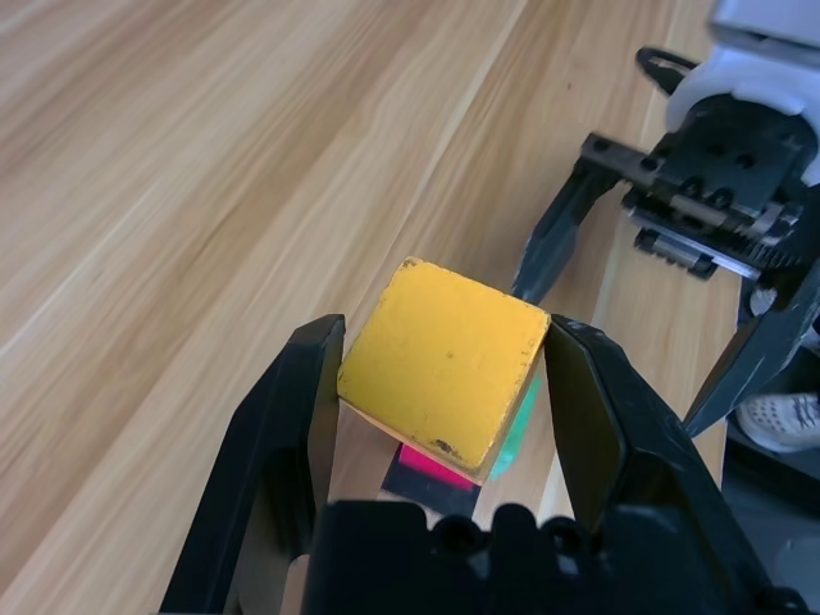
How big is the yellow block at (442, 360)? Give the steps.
Actual span ≈ 4.1 cm
Opposite edges: (404, 441), (478, 284)
Span in the image = √((478 − 404)² + (441 − 284)²) = 174 px
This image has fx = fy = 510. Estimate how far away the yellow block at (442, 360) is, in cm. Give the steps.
Distance from the camera = focal length × actual span / span in the image = 510 × 4.1 / 174 = 12.0 cm
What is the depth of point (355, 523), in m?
0.063
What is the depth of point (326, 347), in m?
0.106
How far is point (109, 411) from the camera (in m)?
0.285
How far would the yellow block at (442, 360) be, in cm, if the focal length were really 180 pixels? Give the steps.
Distance from the camera = focal length × actual span / span in the image = 180 × 4.1 / 174 = 4.2 cm
